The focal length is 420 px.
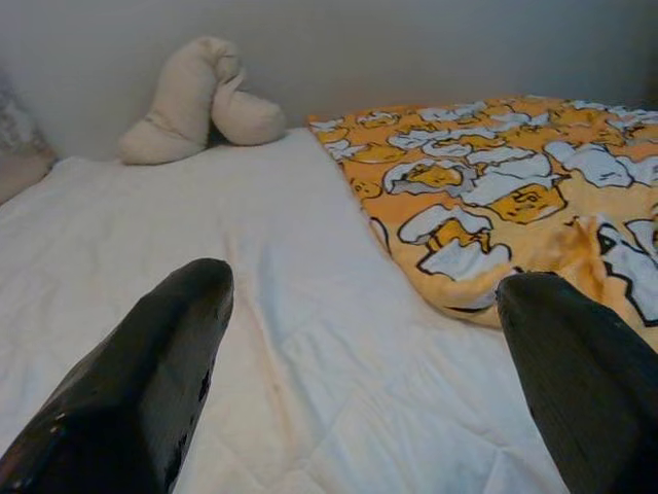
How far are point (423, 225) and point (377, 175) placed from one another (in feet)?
0.88

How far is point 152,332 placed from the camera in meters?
0.07

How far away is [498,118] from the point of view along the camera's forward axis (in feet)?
3.84

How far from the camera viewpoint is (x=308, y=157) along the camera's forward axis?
1.02 meters

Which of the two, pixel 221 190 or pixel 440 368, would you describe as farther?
pixel 221 190

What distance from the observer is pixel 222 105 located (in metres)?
1.21

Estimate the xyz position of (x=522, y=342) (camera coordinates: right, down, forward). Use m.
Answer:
(0.042, 0.021, 0.091)

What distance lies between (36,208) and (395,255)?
32.56 inches

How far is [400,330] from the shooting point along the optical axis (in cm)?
41.8

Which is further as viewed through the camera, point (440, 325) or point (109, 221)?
point (109, 221)

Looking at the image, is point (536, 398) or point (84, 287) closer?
point (536, 398)

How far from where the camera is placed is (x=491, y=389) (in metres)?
0.35

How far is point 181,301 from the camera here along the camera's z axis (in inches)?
3.03

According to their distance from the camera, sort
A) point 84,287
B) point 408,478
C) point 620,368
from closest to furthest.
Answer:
point 620,368, point 408,478, point 84,287

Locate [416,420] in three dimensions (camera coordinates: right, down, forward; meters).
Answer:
(0.068, 0.138, 0.333)

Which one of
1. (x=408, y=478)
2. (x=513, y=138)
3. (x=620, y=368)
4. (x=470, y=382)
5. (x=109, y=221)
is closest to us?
(x=620, y=368)

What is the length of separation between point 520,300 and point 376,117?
1.29m

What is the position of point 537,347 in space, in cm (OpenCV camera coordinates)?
(4.2, 2.0, 8.5)

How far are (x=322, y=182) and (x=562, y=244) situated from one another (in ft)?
1.67

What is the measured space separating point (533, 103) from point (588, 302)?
55.67 inches

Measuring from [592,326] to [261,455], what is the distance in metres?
0.31

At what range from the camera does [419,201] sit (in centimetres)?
68.3

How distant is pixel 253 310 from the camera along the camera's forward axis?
0.48 meters
